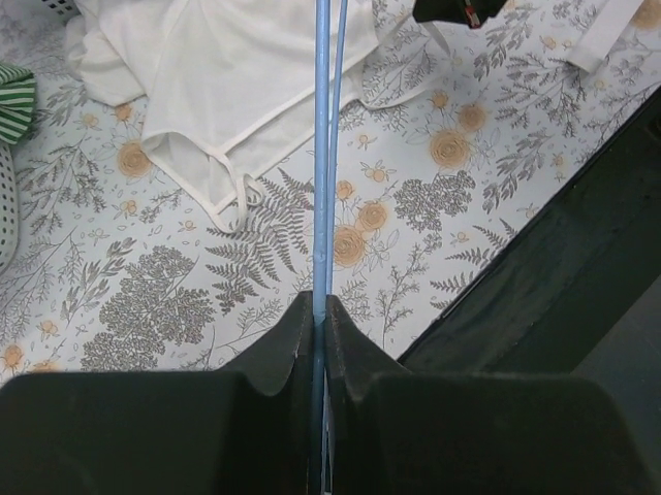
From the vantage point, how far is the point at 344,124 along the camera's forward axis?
42.3 cm

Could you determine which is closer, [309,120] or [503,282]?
[503,282]

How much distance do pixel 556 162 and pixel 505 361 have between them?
0.208 meters

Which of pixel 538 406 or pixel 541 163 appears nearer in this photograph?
pixel 538 406

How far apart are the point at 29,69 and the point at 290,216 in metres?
0.334

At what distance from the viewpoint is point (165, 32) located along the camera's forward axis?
44.0 cm

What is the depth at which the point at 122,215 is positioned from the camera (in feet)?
1.370

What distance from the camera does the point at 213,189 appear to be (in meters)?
0.417

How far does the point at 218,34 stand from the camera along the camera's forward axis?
439 mm

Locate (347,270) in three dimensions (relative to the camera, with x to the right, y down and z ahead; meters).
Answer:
(0.025, 0.019, 0.403)

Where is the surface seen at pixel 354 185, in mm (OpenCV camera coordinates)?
(33, -68, 414)

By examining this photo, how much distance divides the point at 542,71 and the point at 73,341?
0.559 meters

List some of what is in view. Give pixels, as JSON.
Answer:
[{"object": "hanger", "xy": [322, 155]}]

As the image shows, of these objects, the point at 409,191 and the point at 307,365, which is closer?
the point at 307,365

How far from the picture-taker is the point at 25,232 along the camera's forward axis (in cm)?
41.9

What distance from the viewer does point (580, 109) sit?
0.417m

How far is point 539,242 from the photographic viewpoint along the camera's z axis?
401mm

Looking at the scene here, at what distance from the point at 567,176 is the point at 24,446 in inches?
18.69
